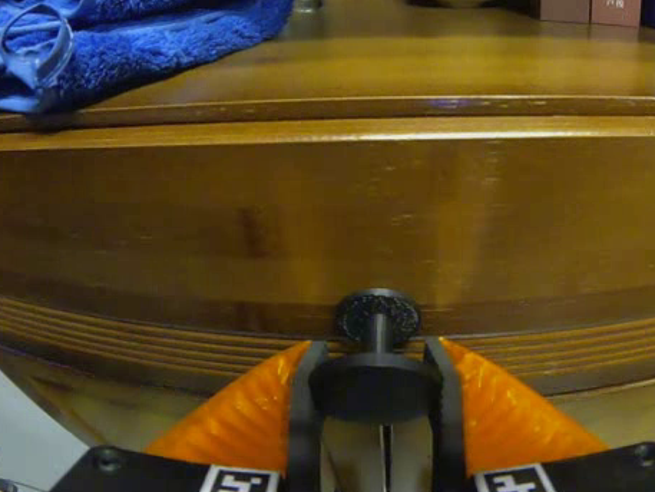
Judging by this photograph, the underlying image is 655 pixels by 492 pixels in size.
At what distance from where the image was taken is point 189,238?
0.438 ft

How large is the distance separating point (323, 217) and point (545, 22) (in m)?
0.234

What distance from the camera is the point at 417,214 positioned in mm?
119

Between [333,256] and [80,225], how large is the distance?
0.082 metres

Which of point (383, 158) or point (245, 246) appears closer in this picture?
point (383, 158)

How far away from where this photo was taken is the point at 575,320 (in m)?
0.135

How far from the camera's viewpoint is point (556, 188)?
109mm

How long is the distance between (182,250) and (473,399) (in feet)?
0.305

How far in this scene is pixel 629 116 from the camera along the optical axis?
0.341 ft

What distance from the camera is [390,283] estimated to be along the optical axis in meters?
0.133

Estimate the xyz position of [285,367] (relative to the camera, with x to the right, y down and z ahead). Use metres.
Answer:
(-0.012, 0.040, 0.129)

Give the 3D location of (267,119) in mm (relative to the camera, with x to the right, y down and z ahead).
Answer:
(-17, -38, 121)

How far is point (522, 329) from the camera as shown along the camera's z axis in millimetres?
139

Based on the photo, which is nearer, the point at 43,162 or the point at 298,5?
the point at 43,162

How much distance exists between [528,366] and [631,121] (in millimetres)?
97

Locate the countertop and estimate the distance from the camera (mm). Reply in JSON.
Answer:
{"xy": [456, 60], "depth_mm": 147}

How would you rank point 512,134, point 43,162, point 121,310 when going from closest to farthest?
point 512,134
point 43,162
point 121,310

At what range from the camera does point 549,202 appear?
0.367 feet
